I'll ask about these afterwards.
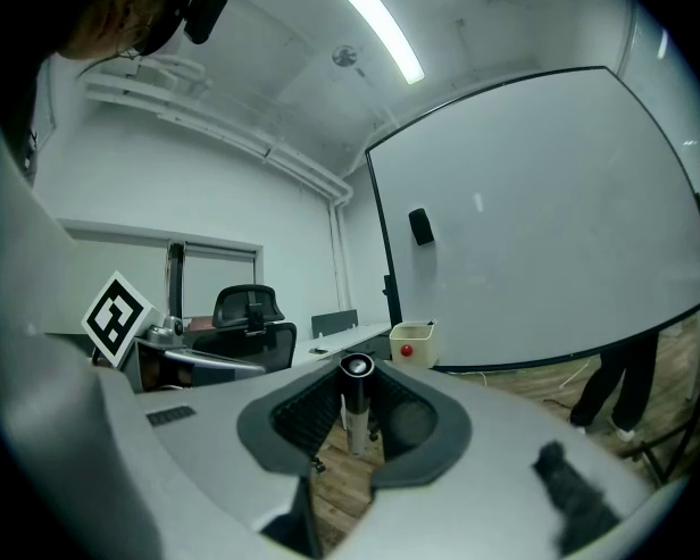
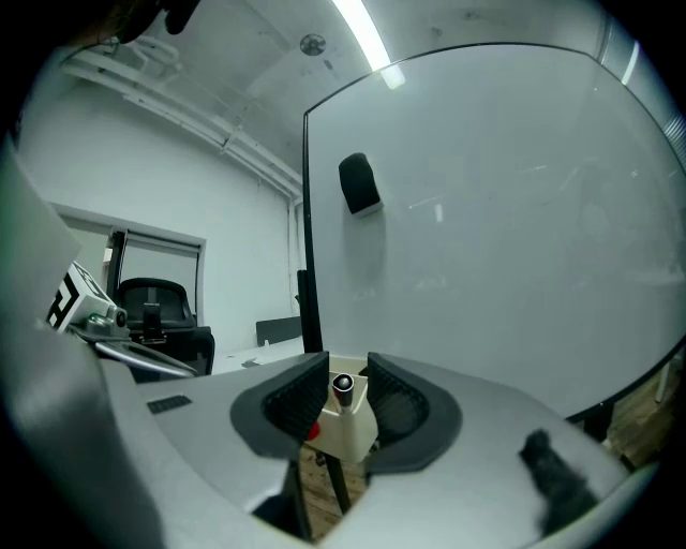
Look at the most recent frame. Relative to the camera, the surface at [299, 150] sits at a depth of 2.27 m.
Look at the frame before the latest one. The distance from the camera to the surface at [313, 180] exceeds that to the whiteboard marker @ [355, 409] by 2.10 m.
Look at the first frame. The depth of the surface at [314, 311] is 2.07 m.
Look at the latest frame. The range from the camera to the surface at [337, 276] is 0.28 m.
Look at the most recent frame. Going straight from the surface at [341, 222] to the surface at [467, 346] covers 0.27 m.
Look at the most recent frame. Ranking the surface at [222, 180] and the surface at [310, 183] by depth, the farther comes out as the surface at [222, 180].
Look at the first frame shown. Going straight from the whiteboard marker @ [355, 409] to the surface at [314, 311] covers 2.04 m.
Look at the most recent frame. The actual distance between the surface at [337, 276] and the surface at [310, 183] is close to 0.23 m.
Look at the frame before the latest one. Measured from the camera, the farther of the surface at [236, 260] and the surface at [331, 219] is the surface at [331, 219].
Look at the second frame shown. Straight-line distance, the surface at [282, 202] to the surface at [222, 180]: 0.97 m.
